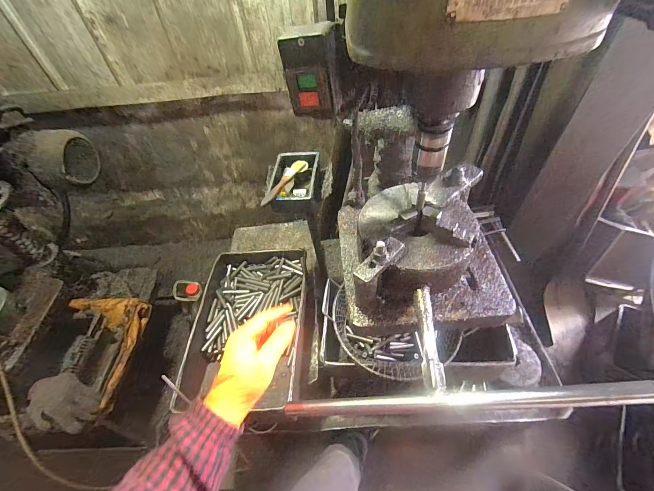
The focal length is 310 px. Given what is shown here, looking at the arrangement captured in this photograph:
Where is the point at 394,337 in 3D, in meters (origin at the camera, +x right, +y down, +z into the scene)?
(0.177, 0.240, 0.824)

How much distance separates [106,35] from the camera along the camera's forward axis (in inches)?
41.66

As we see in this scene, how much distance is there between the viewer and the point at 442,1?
22.3cm

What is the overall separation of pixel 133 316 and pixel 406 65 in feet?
3.93

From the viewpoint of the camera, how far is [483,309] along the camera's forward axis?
0.50 meters

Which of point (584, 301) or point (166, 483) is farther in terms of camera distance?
point (584, 301)

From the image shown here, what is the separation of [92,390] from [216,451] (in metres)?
0.82

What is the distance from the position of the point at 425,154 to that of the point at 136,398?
70.04 inches

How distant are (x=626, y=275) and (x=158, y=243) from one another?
8.346ft

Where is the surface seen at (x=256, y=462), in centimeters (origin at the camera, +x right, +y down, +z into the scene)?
(-25.1, 77.5, 112.6)

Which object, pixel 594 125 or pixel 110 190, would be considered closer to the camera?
pixel 594 125

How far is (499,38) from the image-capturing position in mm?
241

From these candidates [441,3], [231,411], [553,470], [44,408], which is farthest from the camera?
[553,470]

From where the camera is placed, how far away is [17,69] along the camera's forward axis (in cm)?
114.3

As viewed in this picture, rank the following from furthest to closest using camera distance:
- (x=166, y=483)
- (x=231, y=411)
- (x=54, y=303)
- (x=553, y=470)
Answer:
(x=553, y=470) > (x=54, y=303) > (x=231, y=411) > (x=166, y=483)

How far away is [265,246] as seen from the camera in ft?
3.79

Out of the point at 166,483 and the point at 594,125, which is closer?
the point at 166,483

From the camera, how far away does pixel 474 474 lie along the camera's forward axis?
114.1 centimetres

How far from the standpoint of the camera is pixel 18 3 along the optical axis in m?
0.98

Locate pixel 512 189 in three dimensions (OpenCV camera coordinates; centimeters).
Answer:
(80.2, -24.4, 135.9)

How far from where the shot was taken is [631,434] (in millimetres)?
1045

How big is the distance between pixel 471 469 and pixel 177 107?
1.82m

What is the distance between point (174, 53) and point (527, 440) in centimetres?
188.3
